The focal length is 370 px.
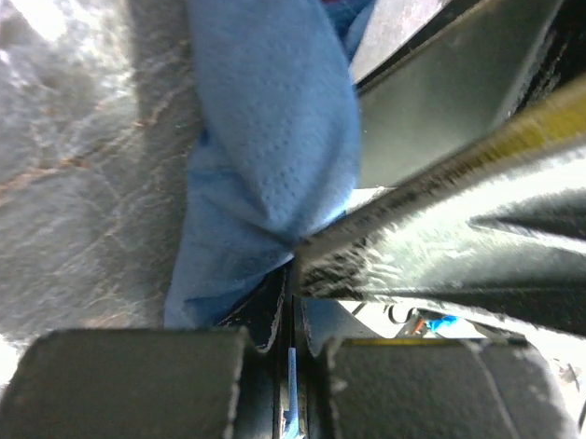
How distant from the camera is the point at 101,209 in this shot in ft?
0.233

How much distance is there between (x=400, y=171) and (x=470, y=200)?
0.048 meters

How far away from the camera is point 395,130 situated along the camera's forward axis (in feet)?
0.319

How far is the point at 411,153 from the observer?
102 millimetres

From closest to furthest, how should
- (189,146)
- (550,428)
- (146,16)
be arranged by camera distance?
1. (550,428)
2. (146,16)
3. (189,146)

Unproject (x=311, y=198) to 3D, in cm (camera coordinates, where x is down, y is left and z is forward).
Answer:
(-0.5, -0.4, 8.4)

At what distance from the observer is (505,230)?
67mm

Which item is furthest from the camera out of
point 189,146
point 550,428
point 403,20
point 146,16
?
point 403,20

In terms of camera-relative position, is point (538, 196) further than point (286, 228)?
No

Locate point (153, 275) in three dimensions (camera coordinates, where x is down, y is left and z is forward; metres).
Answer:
(0.014, 0.036, 0.094)

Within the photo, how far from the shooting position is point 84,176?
65 millimetres

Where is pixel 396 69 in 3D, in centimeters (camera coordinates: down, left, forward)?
(-3.6, -2.5, 8.7)

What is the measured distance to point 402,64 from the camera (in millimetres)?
87

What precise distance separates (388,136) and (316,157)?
29mm

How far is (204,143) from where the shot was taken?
0.078m

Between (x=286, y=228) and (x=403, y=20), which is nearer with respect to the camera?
(x=286, y=228)

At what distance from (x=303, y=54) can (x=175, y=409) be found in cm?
6.2

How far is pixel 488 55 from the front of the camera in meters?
0.085

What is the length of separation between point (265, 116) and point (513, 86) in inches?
2.61

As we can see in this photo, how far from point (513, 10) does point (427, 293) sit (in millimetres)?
65

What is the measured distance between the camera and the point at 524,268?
75 mm

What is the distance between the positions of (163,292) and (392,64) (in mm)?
85

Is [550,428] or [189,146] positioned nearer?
[550,428]
